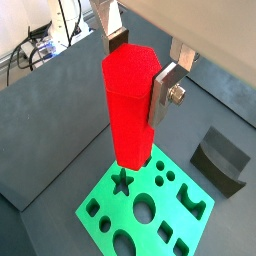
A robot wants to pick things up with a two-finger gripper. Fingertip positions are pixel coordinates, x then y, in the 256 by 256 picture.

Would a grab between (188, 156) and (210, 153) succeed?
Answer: Yes

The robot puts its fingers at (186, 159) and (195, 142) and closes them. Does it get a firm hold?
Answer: No

